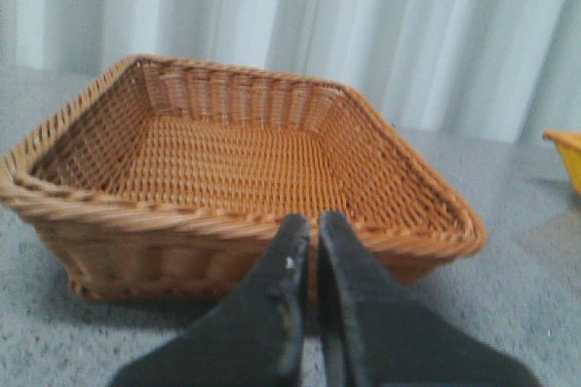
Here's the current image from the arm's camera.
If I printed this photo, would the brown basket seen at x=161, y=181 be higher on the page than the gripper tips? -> Yes.
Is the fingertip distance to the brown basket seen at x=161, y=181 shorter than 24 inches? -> Yes.
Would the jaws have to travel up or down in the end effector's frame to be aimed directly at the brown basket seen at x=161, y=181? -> Down.
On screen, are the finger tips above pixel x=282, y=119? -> No.
